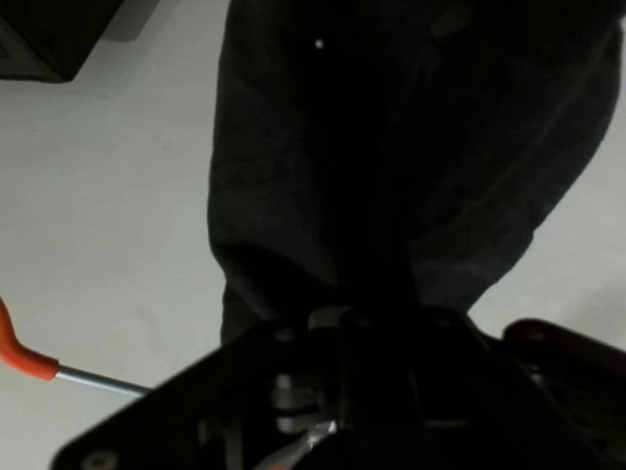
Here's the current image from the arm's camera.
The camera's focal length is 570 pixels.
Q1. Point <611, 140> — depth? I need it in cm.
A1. 61.3 cm

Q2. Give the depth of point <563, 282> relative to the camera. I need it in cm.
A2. 56.5 cm

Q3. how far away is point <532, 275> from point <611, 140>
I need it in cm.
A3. 17.1 cm

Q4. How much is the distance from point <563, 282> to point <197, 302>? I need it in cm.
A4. 42.2 cm

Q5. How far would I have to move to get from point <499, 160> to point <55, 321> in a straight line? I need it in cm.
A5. 79.0 cm

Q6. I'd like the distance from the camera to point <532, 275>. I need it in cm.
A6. 57.7 cm

